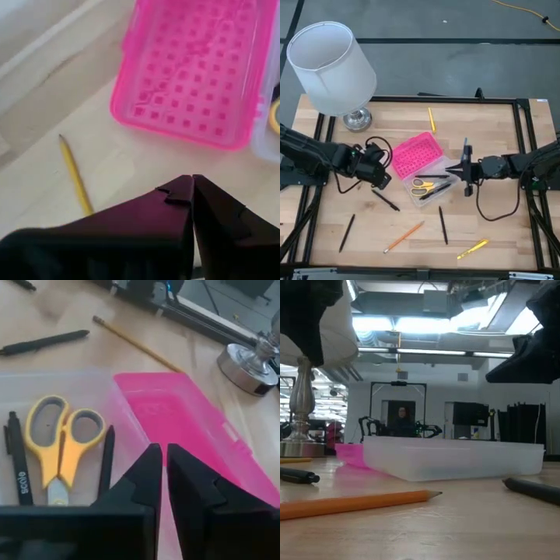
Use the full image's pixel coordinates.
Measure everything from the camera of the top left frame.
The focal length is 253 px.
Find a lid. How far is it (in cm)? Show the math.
Pixel: (196, 70)
Opposite edges: (122, 51), (263, 77)
Span in pixels = sqrt((263 - 122)^2 + (77 - 51)^2) = 143 px
Real span: about 13.7 cm
Depth = focal length * real span / span in pixels = 253 * 13.7 / 143 = 24.2 cm
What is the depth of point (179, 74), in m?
0.26
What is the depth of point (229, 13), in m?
0.28
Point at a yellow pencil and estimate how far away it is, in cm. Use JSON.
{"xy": [75, 174], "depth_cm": 24.3}
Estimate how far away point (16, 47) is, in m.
0.27
